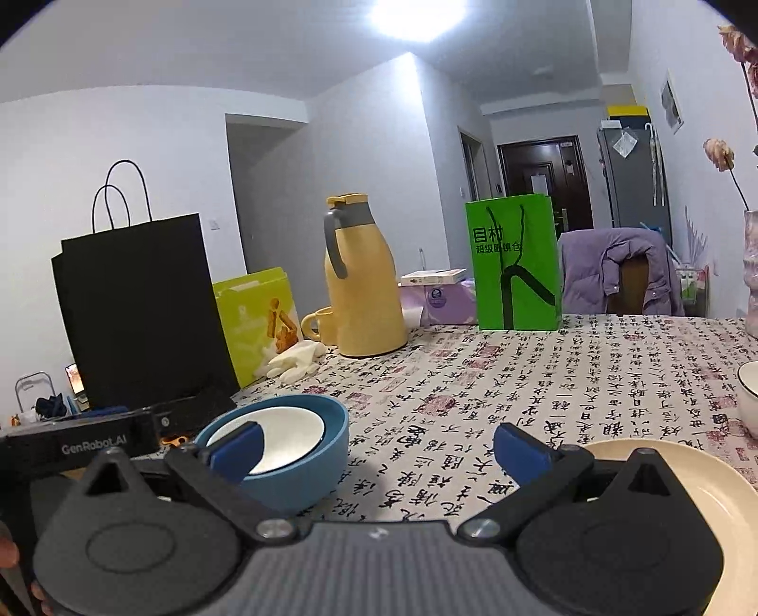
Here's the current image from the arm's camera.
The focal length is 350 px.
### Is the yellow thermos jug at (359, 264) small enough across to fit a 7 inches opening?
Yep

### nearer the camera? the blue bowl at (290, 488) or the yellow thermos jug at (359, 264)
The blue bowl

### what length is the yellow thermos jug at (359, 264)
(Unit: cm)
32.1 centimetres

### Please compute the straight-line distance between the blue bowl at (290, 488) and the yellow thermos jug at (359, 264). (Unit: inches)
18.8 inches

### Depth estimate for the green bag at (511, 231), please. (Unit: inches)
25.7 inches

